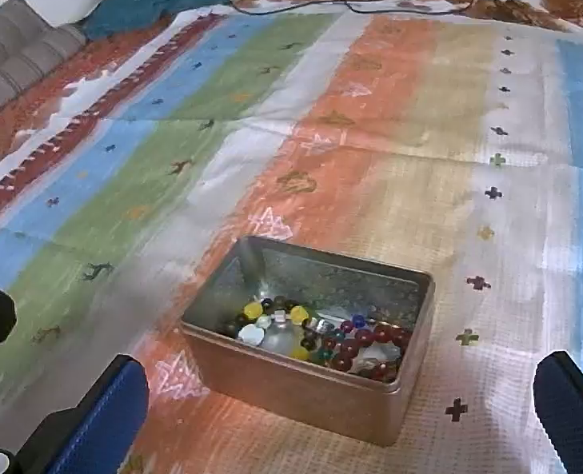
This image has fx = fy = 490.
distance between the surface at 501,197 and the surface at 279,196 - 211 mm
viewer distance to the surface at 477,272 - 373 mm
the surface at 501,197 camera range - 429 mm
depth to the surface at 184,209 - 476 mm
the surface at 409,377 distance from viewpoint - 278 mm
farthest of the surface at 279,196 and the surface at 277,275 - The surface at 279,196
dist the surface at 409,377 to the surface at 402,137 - 317 mm
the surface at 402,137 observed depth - 523 mm
